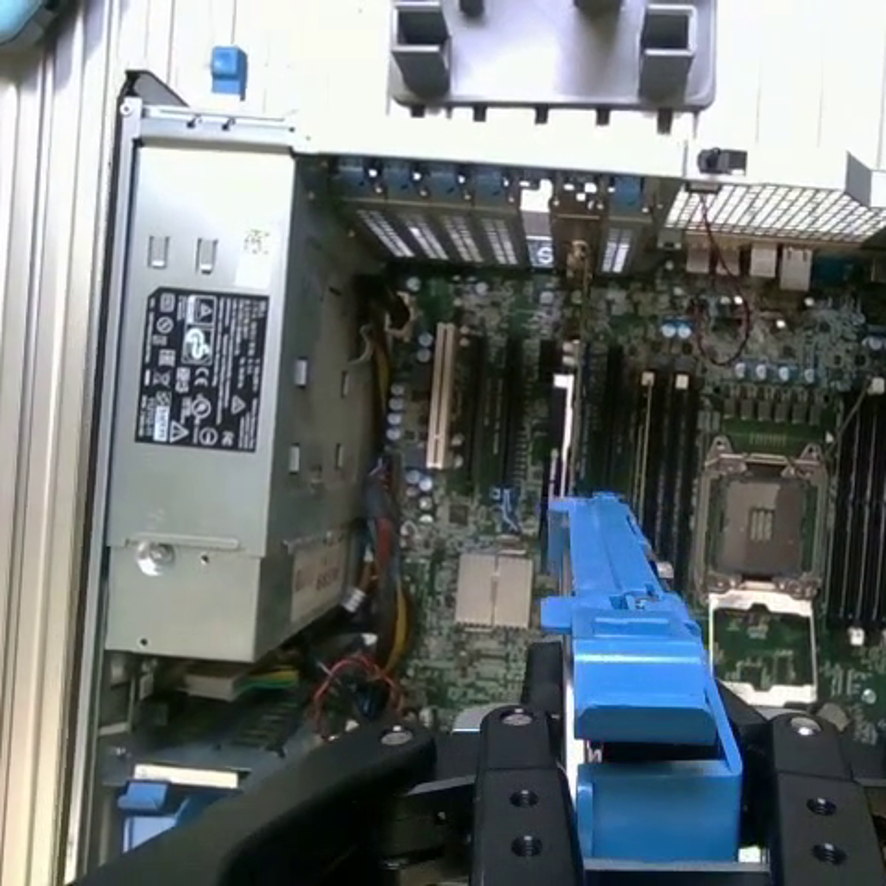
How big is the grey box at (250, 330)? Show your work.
Real size ≈ 21.0 cm
Endpoints: (227, 660), (263, 148)
Apparent size = sqrt((263 - 227)^2 + (660 - 148)^2) = 513 px
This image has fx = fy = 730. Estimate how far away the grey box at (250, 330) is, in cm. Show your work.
Distance = focal length * real size / apparent size = 730 * 21.0 / 513 = 29.9 cm
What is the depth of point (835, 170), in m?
0.291
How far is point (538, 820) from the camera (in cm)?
8.9
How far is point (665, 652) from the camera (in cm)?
11.9
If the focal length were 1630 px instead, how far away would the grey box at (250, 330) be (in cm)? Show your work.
Distance = focal length * real size / apparent size = 1630 * 21.0 / 513 = 66.7 cm
